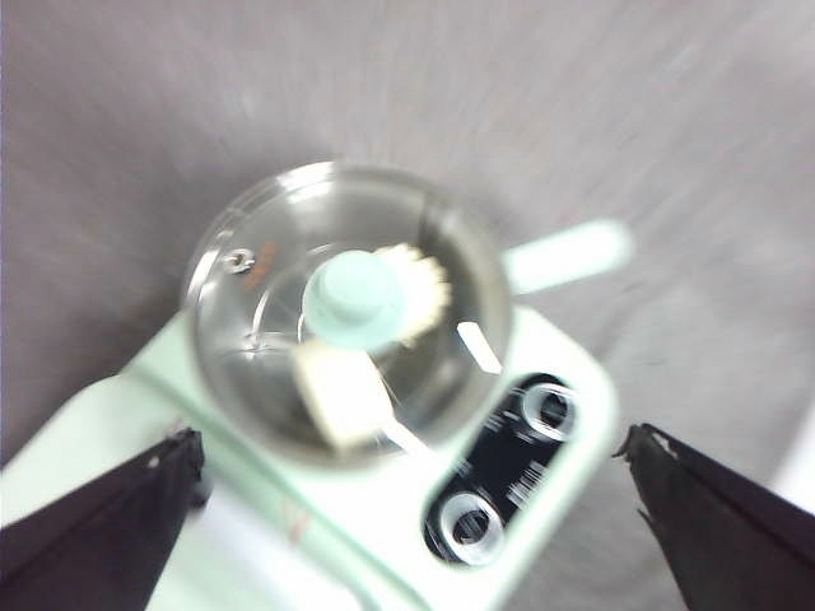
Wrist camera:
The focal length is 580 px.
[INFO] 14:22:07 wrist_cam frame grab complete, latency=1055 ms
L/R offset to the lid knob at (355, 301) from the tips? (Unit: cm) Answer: 2.6 centimetres to the left
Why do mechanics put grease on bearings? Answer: Grease reduces friction and wear between the moving parts.
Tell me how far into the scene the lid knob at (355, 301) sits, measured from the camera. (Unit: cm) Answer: 23.4 centimetres
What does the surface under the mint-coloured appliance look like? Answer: It is grey with faint, blurry streaks running across it.
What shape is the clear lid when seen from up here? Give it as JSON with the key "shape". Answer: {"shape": "round"}
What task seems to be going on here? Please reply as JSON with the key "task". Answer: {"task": "using a gripper around a small electric cooking pot with food inside"}
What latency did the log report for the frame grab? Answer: The log reported a latency of 1055 ms.
